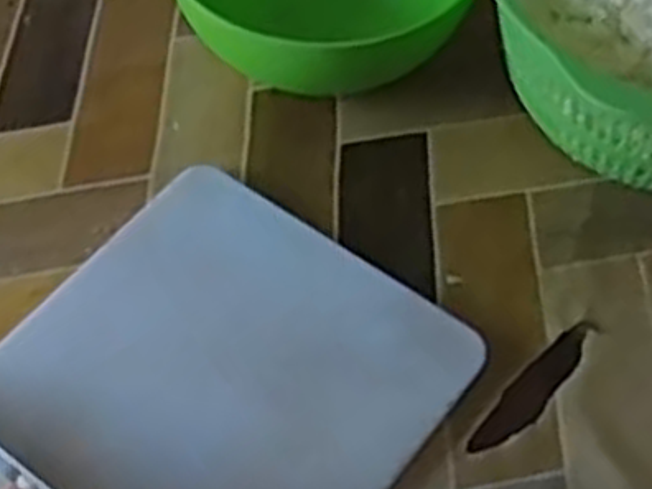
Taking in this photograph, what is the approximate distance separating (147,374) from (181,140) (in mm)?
162

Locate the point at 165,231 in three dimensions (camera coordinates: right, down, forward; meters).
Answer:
(-0.085, -0.007, 0.591)

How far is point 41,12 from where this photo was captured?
0.724 meters

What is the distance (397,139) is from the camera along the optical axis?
66.9 cm

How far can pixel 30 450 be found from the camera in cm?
53.4

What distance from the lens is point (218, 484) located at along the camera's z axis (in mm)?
538

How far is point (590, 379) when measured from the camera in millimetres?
578

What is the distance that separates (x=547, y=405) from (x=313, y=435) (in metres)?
0.116

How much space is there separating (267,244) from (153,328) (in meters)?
0.078

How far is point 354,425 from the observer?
55.4 centimetres

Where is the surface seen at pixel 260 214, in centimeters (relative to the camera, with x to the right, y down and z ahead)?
(-3.6, -1.7, 61.7)

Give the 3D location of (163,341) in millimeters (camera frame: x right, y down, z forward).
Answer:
(-81, 47, 561)

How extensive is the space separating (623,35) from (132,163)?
27.9cm

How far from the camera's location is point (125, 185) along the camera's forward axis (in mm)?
645

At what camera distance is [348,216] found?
0.631 metres

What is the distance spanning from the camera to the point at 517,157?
64.8 centimetres

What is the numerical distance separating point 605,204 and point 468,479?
0.180 metres
